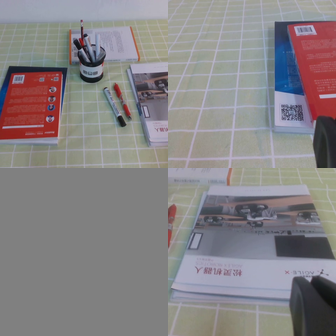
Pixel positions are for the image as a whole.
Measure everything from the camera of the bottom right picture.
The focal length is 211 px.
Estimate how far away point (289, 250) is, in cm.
31.4
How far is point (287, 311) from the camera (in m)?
0.250
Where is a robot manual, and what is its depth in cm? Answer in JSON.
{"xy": [257, 241], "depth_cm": 33.1}
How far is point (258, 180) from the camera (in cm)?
51.3
